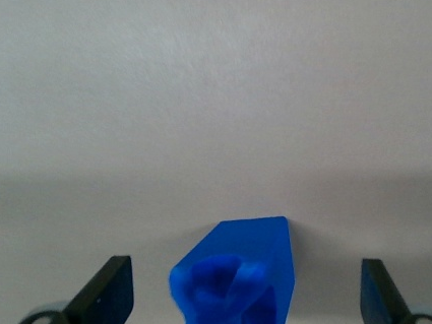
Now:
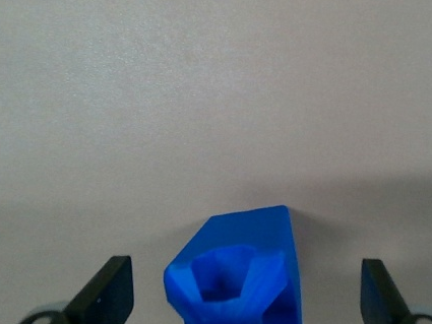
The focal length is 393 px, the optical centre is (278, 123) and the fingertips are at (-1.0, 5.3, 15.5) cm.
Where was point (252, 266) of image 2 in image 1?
[238, 275]
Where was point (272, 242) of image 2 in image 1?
[261, 253]
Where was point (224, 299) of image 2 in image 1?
[215, 300]
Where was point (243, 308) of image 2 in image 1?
[227, 308]
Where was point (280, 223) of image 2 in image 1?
[276, 234]
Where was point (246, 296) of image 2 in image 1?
[230, 298]
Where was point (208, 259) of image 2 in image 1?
[208, 264]
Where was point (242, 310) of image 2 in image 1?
[226, 310]
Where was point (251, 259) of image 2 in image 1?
[238, 268]
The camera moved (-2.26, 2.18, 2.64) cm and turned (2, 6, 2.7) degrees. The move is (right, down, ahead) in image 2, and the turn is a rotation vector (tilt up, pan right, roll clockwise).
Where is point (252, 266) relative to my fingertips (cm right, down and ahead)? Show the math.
Same point in image 1: (238, 275)
Lens distortion: small
Corrected for the turn = (238, 275) rotated by (-2, -6, -2.7) degrees = (203, 296)
Parallax in x = 203 - 252 = -49 px
Pixels from centre = 203 - 278 = -75 px
Depth = (focal length * move right - pixels from centre * move ahead) / parallax = (393 * (-2.26) - (-75) * 2.64) / (-49) = (-888.18 - (-198)) / (-49) = -690.18 / (-49) = 14.1 cm
Right of the camera = (x - centre x) * depth / focal length = (252 - 278) * 14.1 / 393 = -0.9 cm
Down from the camera = (y - centre y) * depth / focal length = (266 - 123) * 14.1 / 393 = 5.1 cm
Offset = (right, down, depth) - fingertips = (-0.9, 5.1, 14.1) - (-1.0, 5.3, 15.5) = (0.1, -0.2, -1.4) cm
Between the fingers? yes
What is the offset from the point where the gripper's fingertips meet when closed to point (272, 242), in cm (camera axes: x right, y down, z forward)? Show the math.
Same point in image 1: (261, 253)
Lens distortion: small
Corrected for the turn = (261, 253) rotated by (-2, -6, -2.7) degrees = (226, 271)
Parallax in x = 226 - 272 = -46 px
Pixels from centre = 226 - 278 = -52 px
Depth = (focal length * move right - pixels from centre * move ahead) / parallax = (393 * (-2.26) - (-52) * 2.64) / (-46) = (-888.18 - (-137.28)) / (-46) = -750.9 / (-46) = 16.3 cm
Right of the camera = (x - centre x) * depth / focal length = (272 - 278) * 16.3 / 393 = -0.2 cm
Down from the camera = (y - centre y) * depth / focal length = (242 - 123) * 16.3 / 393 = 4.9 cm
Offset = (right, down, depth) - fingertips = (-0.2, 4.9, 16.3) - (-1.0, 5.3, 15.5) = (0.8, -0.4, 0.8) cm
Between the fingers? maybe
